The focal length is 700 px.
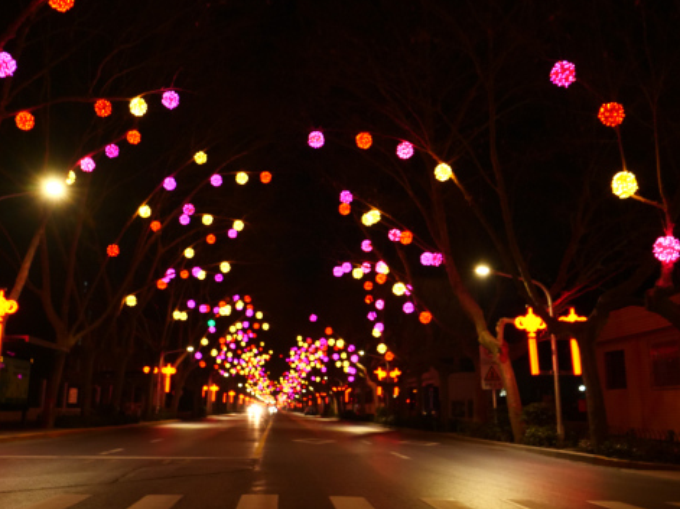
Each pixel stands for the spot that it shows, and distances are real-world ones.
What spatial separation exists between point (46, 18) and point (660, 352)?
983 inches

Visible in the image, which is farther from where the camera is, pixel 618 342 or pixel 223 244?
pixel 223 244

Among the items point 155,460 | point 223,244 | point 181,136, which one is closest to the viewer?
point 155,460

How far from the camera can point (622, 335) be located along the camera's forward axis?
29926 mm

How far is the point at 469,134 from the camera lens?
81.7 feet

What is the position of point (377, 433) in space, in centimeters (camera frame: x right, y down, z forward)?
(191, 910, 3577)

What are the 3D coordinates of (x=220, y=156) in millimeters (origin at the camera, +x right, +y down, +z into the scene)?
(-4880, -3997, 28694)

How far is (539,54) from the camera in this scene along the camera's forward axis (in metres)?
18.8

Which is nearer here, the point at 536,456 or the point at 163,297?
the point at 536,456

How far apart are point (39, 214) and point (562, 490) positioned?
65.8ft

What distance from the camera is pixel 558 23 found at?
58.2 feet

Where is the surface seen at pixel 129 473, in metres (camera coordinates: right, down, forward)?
(-3.85, 4.01, 12.82)

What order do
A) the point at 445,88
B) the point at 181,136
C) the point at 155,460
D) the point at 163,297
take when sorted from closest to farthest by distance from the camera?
the point at 155,460
the point at 445,88
the point at 181,136
the point at 163,297

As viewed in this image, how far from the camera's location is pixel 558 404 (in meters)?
22.3

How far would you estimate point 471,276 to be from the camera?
37138 mm

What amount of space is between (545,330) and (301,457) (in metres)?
11.1

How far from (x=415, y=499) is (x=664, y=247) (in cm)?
815

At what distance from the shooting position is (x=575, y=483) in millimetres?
13154

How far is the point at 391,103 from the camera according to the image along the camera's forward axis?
22449 millimetres

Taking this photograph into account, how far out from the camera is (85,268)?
44568 millimetres

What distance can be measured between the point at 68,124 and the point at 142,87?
3.97m

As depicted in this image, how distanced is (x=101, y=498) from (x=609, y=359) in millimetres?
27974
